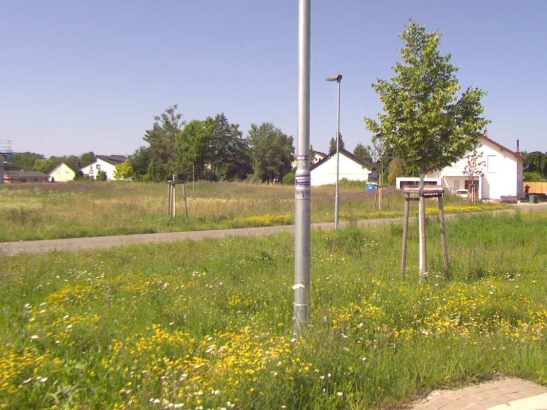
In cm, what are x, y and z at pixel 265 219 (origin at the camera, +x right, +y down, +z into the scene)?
(-30, 56, 2129)

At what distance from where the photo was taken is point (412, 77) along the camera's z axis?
28.2ft

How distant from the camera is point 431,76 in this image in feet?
29.5

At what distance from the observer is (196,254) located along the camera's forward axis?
1028cm

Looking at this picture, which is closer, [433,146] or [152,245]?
[433,146]

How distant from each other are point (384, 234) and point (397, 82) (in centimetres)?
817

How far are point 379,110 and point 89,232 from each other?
35.3ft

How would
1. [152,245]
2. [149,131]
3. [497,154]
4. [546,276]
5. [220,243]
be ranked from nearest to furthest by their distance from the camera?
[546,276]
[152,245]
[220,243]
[149,131]
[497,154]

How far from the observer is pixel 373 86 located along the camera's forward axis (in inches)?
361

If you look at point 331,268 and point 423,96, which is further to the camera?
point 331,268

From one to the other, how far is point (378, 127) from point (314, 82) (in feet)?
15.8

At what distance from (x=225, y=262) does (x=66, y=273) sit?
2591 millimetres

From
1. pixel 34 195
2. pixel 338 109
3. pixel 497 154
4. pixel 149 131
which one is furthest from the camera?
pixel 497 154

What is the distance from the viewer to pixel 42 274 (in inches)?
353

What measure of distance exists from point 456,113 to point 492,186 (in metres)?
59.9

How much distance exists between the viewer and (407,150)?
29.2ft

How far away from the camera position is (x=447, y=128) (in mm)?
8764

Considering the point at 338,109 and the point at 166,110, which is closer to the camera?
the point at 338,109

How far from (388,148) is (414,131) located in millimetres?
522

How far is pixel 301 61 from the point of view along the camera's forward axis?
167 inches

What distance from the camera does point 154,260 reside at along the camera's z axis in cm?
1027

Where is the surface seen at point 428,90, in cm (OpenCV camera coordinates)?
(280, -198, 898)

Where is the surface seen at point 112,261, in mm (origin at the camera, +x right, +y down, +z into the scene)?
(-2889, 974, 9311)
